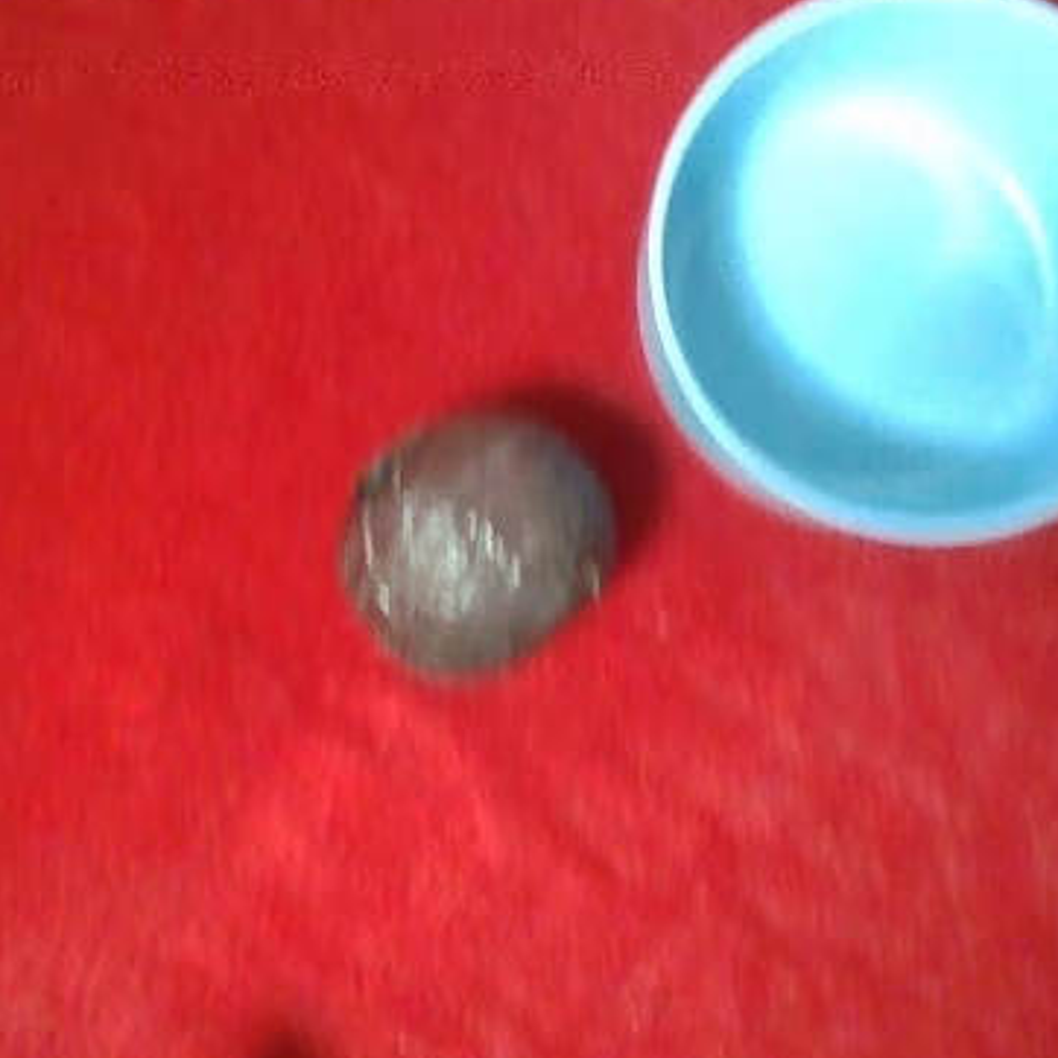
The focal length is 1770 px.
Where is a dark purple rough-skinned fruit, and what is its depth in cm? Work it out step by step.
Position in the image: (480, 518)
Edges: (368, 627), (575, 451)
Size in pixels = √((575 - 368)² + (627 - 451)²) = 272 px
True size ≈ 5.7 cm
Depth = focal length · true size / size in pixels = 1770 · 5.7 / 272 = 37.1 cm
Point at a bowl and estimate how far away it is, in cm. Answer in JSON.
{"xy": [927, 246], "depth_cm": 41.3}
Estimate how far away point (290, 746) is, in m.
0.407
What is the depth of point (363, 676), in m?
0.408
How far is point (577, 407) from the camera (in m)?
0.410
